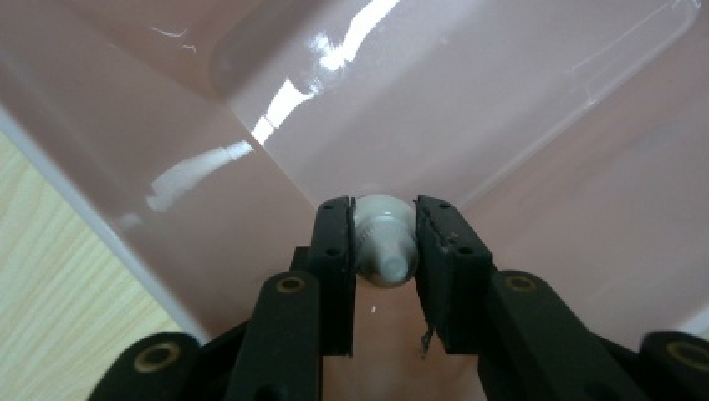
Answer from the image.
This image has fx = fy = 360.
sensor-to-point (403, 47) distance ... 18 cm
point (171, 324) → the pink box at (517, 126) length ... 22 cm
straight-line distance the small white bottle at (385, 243) to point (96, 196) ... 6 cm
3D distance between point (169, 243) and point (255, 64) ... 13 cm
depth reading for the pink box at (517, 126) ... 18 cm
the small white bottle at (385, 243) depth estimate ... 9 cm
distance camera to point (171, 324) ... 20 cm
